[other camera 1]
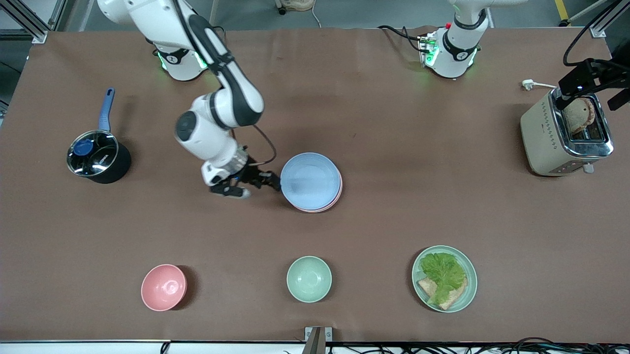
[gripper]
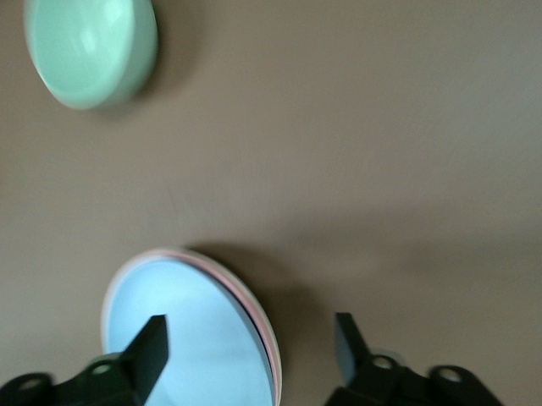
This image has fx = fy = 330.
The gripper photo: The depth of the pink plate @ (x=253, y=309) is 26 cm.
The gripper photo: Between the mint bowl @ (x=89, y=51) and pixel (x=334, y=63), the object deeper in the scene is the mint bowl @ (x=89, y=51).
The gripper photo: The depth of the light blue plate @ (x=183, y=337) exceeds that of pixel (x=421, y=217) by 6 cm.
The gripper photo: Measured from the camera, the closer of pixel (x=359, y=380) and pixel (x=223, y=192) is pixel (x=359, y=380).
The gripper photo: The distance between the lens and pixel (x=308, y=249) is 26 cm.
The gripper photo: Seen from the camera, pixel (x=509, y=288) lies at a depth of 21 cm.
